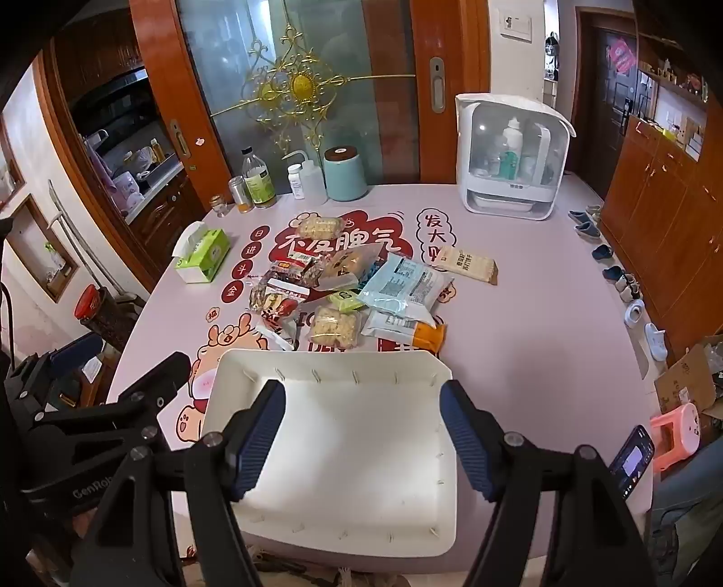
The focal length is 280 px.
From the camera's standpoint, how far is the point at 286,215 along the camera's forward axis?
71.3cm

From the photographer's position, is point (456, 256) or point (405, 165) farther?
point (405, 165)

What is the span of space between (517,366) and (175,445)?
0.599m

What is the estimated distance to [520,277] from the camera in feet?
1.598

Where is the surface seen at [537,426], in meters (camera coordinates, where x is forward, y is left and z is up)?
(0.323, -0.259, -0.171)

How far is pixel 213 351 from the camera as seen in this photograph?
1.551ft

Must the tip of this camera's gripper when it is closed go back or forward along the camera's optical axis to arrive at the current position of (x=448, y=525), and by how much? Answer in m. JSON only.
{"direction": "forward", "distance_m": 0.091}

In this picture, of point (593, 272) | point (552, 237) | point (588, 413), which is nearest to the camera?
point (588, 413)

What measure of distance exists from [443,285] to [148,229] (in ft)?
5.318

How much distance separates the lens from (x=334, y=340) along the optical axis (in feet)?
1.441

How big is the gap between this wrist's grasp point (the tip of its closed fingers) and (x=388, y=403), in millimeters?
271

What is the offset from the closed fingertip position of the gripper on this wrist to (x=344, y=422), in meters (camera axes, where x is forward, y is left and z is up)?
(0.242, 0.027, -0.124)

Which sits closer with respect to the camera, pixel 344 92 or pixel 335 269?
pixel 335 269

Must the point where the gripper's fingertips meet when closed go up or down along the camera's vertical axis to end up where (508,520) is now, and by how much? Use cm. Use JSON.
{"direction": "down", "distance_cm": 1.8}

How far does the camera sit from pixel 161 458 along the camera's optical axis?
0.220 feet

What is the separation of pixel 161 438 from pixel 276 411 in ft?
0.170

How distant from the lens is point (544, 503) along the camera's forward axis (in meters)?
0.251

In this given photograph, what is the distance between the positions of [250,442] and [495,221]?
685 millimetres

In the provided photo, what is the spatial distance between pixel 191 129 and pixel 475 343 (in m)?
0.978

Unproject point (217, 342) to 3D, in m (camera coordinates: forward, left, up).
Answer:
(0.486, 0.284, -0.062)

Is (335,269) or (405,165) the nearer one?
(335,269)

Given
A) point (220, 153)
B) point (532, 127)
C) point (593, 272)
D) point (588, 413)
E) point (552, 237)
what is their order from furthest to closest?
point (220, 153) → point (552, 237) → point (593, 272) → point (532, 127) → point (588, 413)

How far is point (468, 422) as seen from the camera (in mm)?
90

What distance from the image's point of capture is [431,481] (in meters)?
0.306

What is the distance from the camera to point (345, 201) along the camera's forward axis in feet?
2.340

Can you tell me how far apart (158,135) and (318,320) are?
2374 mm

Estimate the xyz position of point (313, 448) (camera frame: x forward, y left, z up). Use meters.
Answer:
(0.354, 0.070, -0.196)
